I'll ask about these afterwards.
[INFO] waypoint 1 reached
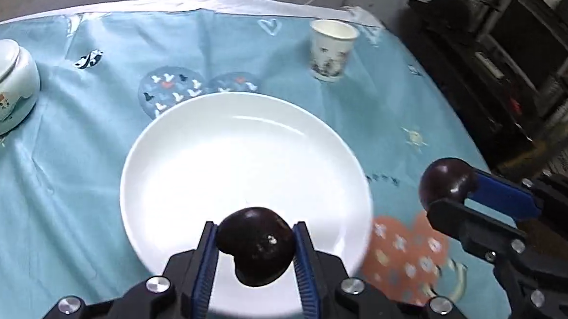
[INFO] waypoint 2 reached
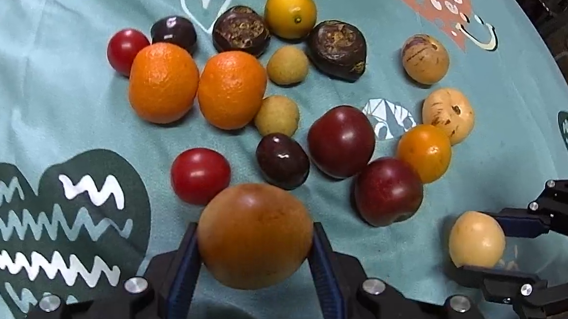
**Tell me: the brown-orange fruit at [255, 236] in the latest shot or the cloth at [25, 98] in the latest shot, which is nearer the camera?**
The brown-orange fruit.

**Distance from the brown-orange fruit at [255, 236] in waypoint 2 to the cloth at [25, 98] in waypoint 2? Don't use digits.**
One hundred ninety-seven millimetres.

